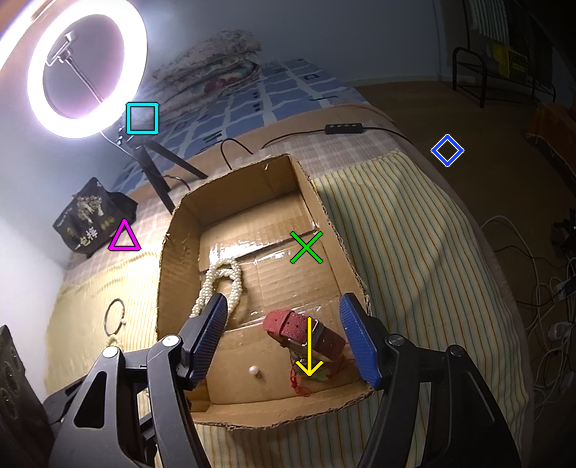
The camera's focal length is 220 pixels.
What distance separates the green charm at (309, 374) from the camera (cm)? About 15.9 cm.
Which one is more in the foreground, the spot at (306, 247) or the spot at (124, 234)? The spot at (306, 247).
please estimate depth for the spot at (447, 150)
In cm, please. About 70.4 cm.
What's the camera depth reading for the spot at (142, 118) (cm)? About 82.6 cm.
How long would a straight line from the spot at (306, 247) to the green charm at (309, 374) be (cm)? About 13.1 cm.
